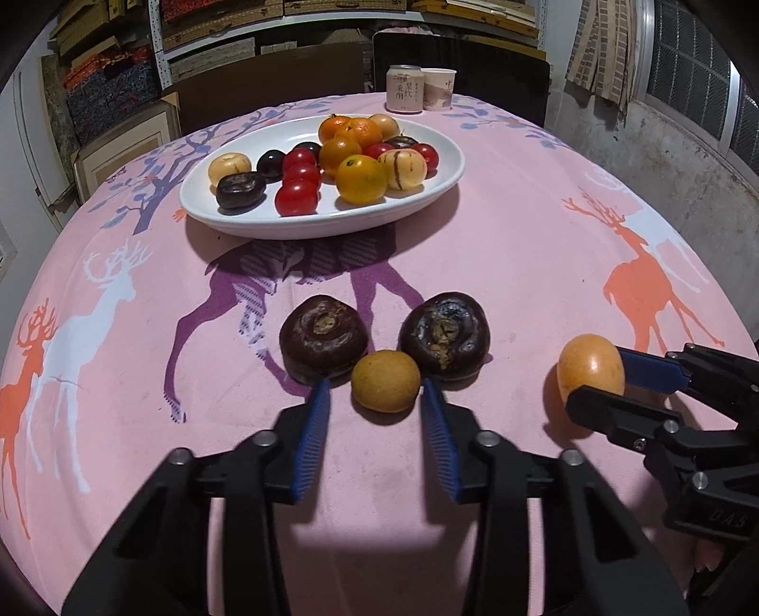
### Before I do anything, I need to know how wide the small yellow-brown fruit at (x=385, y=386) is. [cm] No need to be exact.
Approximately 3 centimeters.

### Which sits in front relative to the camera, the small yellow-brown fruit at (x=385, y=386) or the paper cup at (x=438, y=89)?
The small yellow-brown fruit.

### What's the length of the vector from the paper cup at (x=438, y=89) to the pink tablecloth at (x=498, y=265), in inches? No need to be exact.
Approximately 17 inches.

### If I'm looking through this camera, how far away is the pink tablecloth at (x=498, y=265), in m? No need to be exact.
Approximately 0.18 meters.

